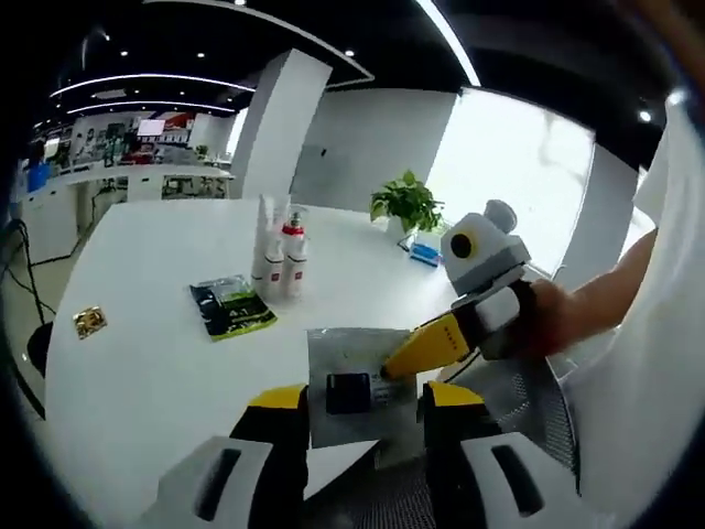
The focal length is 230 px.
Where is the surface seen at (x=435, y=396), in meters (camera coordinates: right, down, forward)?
(0.031, 0.050, 0.088)

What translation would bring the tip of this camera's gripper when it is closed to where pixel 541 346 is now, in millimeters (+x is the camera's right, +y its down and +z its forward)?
(150, 6, 21)

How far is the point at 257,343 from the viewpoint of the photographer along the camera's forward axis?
11.33 inches

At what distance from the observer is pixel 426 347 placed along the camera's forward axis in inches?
4.77

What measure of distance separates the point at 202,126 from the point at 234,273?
5.46 metres

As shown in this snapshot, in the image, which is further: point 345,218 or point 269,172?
point 269,172

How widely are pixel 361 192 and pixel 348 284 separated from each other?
2535 millimetres

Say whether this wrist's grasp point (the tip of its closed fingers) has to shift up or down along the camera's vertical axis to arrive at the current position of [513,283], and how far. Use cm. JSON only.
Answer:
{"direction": "up", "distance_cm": 4.6}

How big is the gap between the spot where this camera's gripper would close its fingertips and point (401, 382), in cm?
2.7

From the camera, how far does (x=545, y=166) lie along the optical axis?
1634 mm

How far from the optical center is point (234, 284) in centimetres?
38.4

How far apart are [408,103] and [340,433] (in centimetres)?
325.1

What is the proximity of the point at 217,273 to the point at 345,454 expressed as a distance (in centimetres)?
39.1

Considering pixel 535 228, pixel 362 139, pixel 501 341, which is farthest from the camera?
pixel 362 139

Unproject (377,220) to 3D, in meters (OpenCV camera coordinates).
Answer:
(0.097, -0.399, 1.583)

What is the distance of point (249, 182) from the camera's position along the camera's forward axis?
223.2cm

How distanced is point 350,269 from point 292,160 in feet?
8.10

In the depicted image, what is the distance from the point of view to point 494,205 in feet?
0.59

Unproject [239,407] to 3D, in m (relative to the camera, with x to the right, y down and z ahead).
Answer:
(-0.130, 0.135, 0.192)

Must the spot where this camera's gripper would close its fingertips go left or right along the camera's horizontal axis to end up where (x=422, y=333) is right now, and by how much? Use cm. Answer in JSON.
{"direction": "right", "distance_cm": 3.5}

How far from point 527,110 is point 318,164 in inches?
114.50

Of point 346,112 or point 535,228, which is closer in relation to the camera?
point 535,228

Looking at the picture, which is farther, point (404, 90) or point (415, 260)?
point (404, 90)

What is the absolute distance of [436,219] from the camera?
118.7cm

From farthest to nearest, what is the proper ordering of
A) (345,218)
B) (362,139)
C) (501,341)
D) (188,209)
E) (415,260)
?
(362,139) → (345,218) → (415,260) → (188,209) → (501,341)

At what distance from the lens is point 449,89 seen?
1.99 meters

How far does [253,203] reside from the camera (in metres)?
1.03
